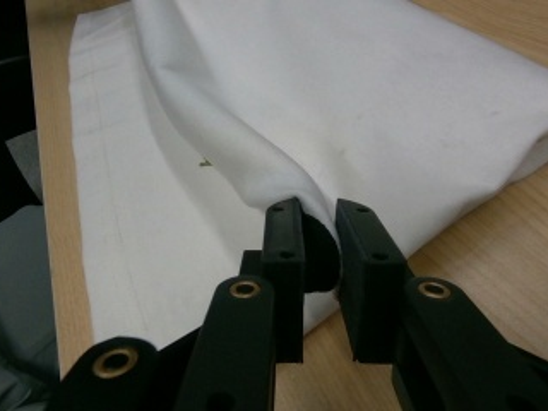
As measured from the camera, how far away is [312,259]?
0.10m

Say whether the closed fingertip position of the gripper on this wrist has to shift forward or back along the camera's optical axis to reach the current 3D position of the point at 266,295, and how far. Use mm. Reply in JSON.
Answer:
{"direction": "back", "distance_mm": 45}

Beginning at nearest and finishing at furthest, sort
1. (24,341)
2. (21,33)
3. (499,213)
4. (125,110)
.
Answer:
1. (499,213)
2. (125,110)
3. (24,341)
4. (21,33)

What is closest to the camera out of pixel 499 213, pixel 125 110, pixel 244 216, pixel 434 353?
pixel 434 353

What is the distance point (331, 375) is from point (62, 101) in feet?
0.84

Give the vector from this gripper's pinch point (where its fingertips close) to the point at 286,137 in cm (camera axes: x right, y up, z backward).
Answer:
(-0.5, 3.7, -5.8)

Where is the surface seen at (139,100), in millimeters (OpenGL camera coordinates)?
(-87, 68, -242)

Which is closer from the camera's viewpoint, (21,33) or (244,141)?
(244,141)

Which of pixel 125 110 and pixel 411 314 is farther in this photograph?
pixel 125 110

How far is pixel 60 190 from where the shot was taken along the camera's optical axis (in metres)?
0.20

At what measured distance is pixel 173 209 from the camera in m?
0.18

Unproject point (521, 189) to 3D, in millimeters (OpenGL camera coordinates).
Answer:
(95, 6, -140)

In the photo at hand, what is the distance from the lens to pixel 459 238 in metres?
0.13

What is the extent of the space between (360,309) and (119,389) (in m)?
0.04

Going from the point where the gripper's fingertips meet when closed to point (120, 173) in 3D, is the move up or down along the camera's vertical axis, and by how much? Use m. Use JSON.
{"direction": "up", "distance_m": 0.023}

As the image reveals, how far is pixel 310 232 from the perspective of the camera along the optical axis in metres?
0.10

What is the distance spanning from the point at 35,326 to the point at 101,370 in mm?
352

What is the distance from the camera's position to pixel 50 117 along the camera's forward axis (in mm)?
255

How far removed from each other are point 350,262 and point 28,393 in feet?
1.11

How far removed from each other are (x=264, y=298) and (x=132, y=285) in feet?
0.35

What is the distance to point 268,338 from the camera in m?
0.06

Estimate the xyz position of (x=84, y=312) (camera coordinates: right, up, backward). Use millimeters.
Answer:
(-77, -43, -152)

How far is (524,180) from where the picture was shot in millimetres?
142

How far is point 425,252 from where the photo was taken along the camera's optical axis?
0.13 meters

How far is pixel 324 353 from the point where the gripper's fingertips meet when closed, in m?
0.04

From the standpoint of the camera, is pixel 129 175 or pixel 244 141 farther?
pixel 129 175

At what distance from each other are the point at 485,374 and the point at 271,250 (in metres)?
0.04
